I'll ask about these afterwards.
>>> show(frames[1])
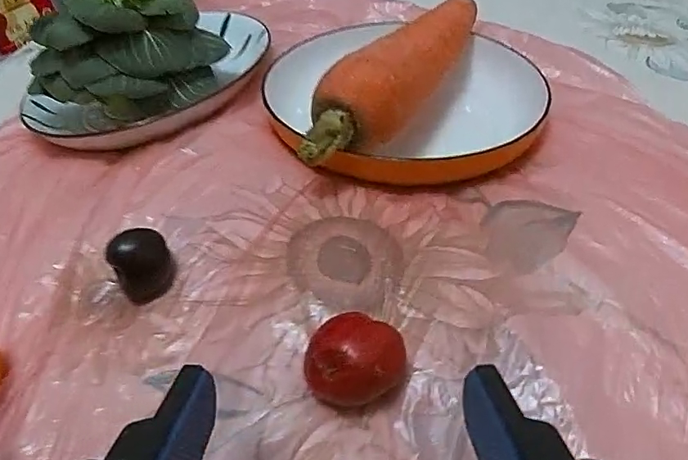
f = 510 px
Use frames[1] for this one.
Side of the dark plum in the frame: left.
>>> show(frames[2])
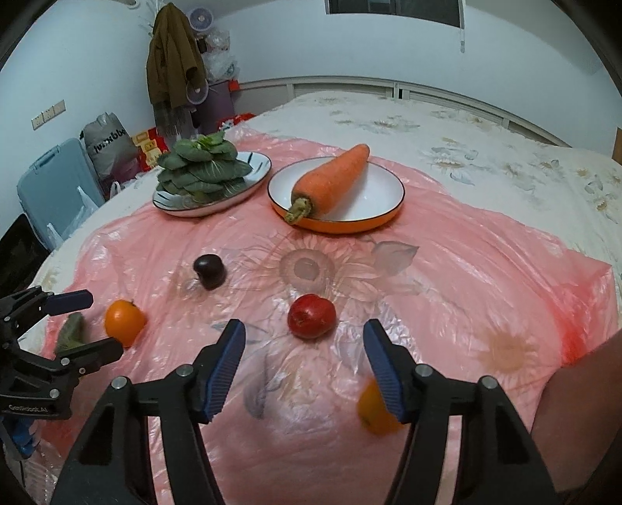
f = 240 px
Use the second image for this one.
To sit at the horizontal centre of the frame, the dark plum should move right.
